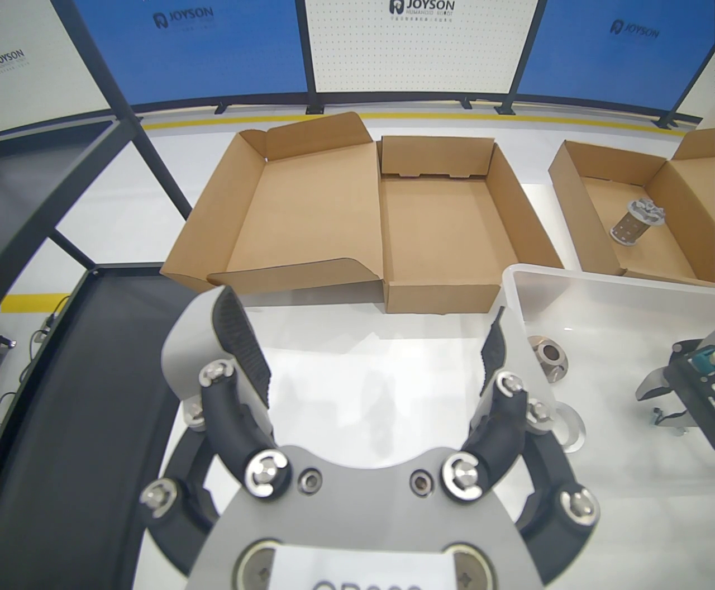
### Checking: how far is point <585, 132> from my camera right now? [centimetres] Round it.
roughly 151 centimetres

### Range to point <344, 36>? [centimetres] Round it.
roughly 150 centimetres

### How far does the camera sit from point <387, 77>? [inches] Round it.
roughly 64 inches

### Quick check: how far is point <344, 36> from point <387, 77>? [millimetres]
roughly 339 millimetres

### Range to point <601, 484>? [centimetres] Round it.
roughly 24 centimetres

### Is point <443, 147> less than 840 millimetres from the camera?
yes

